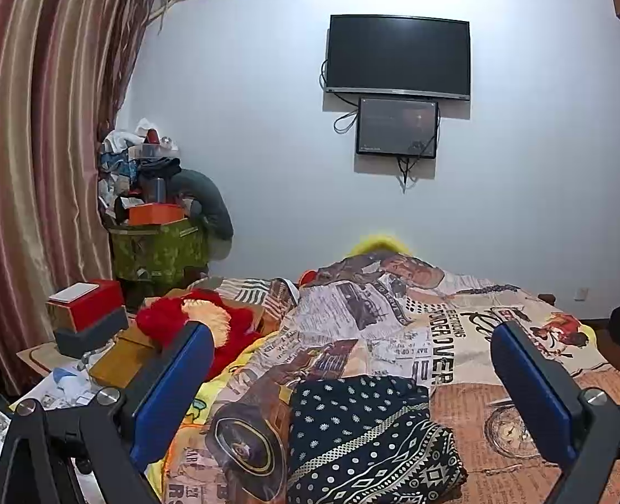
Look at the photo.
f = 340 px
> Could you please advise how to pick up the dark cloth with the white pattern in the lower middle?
Please pinch a fold of the cloth gently and lift it slowly, so that the fabric underneath isn't caught as well.
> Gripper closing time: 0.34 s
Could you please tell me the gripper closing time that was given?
0.34 s.
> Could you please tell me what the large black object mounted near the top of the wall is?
It is a flat-screen television.
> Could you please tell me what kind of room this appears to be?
A bedroom.
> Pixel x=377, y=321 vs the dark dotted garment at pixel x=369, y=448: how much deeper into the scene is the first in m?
0.47 m.
